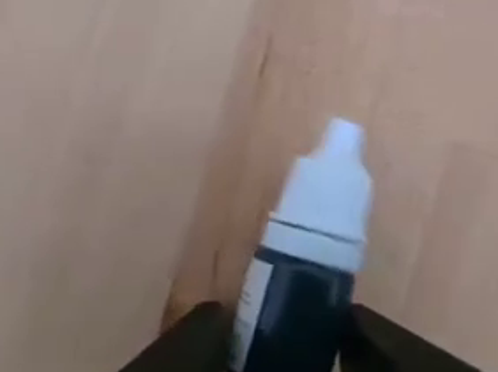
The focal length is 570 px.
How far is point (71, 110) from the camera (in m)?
0.096
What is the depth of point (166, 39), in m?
0.098
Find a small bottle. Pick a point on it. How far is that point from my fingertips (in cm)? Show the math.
Where the fingertips would meet: at (283, 334), depth ≈ 11.0 cm
Small bottle: at (290, 323), depth ≈ 9.2 cm
Ahead = object depth - fingertip depth = 9.2 - 11.0 = -1.8 cm
Right of the fingertips ≈ -0.1 cm
Down from the fingertips ≈ -0.5 cm
Total distance = √(ahead² + right² + down²) = √((-1.8)² + (-0.1)² + (-0.5)²) = 1.9 cm
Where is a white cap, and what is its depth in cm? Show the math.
Position in the image: (325, 196)
Edge pixels: (295, 165), (372, 191)
Apparent size = √((372 - 295)² + (191 - 165)²) = 81 px
Physical size ≈ 1.4 cm
Depth = focal length · physical size / apparent size = 570 · 1.4 / 81 = 9.9 cm
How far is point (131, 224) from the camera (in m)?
0.100
